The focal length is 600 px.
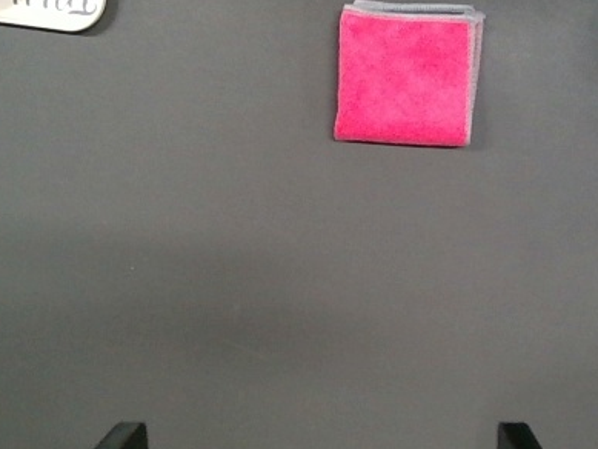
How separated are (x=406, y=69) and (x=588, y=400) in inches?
14.41

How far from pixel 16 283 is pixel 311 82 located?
369 mm

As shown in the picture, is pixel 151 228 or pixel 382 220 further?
pixel 151 228

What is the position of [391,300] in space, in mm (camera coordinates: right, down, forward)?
(90, 74, 573)

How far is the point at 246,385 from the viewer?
61.7cm

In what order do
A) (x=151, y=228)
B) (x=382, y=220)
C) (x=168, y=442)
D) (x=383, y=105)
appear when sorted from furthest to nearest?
(x=168, y=442) → (x=151, y=228) → (x=382, y=220) → (x=383, y=105)

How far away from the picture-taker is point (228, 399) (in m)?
0.624

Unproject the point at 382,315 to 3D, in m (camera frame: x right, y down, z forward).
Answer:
(0.082, 0.090, 0.578)

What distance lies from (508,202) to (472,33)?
0.507ft

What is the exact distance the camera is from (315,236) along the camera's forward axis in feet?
1.880

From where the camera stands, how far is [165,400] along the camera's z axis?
636 millimetres

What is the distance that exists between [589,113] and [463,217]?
145 mm

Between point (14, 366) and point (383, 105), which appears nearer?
point (383, 105)

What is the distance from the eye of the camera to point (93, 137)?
23.28 inches

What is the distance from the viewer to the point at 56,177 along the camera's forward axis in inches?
23.85

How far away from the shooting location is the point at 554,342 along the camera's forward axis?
0.555m

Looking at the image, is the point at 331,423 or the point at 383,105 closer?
the point at 383,105

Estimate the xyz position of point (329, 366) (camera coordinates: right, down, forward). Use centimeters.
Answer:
(3.2, 14.3, 59.8)

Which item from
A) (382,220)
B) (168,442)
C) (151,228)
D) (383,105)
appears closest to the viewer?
(383,105)

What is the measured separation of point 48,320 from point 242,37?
35.3 centimetres

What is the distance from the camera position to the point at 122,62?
57.2cm

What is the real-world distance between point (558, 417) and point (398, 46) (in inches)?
15.40

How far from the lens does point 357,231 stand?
0.566 meters
